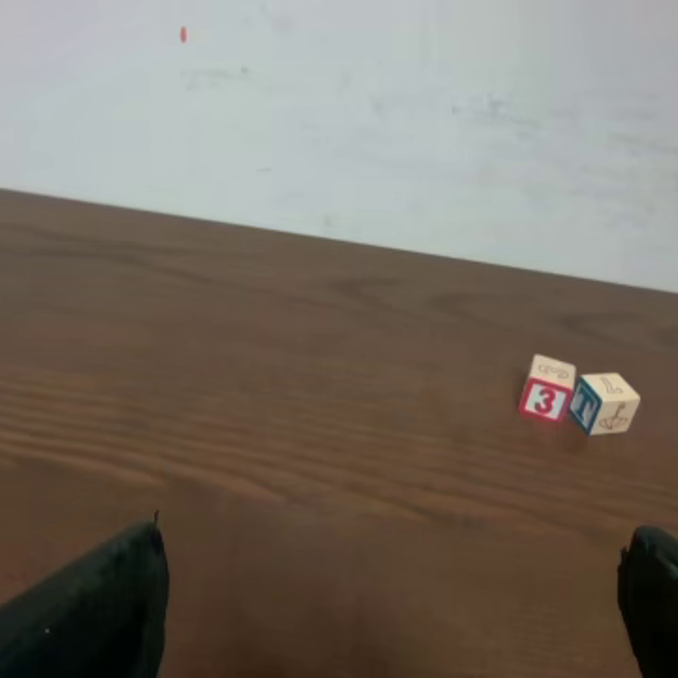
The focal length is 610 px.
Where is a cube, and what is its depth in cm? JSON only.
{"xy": [607, 398], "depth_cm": 38.7}
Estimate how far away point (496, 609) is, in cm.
28.0
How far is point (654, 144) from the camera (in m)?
0.548
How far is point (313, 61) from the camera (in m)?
0.519
